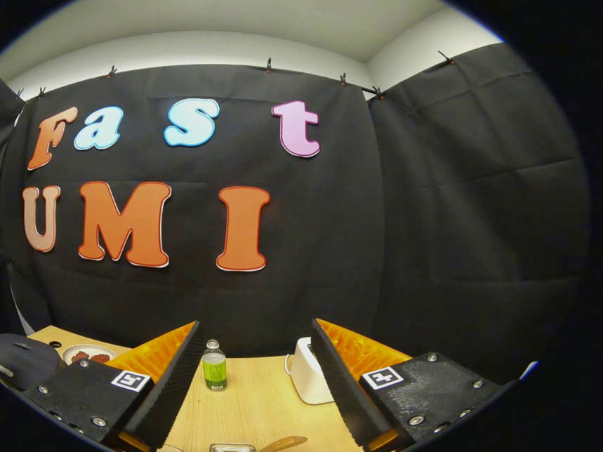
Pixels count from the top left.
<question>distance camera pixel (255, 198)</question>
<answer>668 mm</answer>
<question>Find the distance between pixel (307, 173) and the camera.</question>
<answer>735 mm</answer>
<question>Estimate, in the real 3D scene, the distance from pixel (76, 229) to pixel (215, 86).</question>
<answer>787 mm</answer>
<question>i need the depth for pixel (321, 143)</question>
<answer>773 mm</answer>
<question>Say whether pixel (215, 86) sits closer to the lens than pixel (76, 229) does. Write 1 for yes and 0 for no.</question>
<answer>0</answer>
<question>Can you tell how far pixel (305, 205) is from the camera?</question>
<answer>721 mm</answer>
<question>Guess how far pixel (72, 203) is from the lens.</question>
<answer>445 mm</answer>
